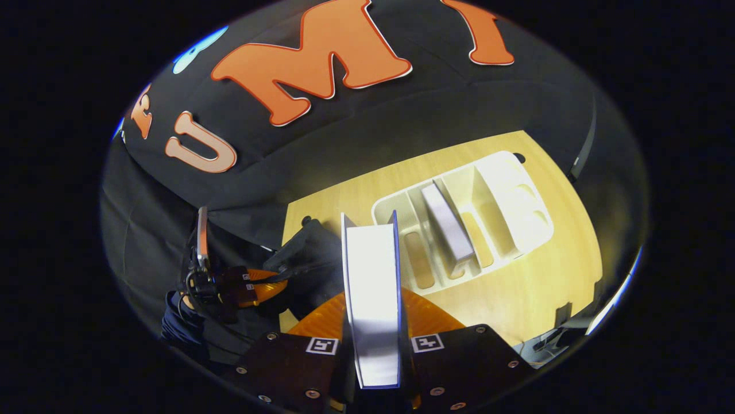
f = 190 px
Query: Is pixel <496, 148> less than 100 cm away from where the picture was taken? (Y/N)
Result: Y
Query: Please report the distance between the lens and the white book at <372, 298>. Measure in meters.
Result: 0.110
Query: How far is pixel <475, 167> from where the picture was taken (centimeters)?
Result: 33.2
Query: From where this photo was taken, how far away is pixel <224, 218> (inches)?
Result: 30.8
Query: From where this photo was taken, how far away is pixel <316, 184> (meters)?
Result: 0.718
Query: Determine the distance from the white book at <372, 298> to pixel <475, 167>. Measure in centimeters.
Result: 35.6
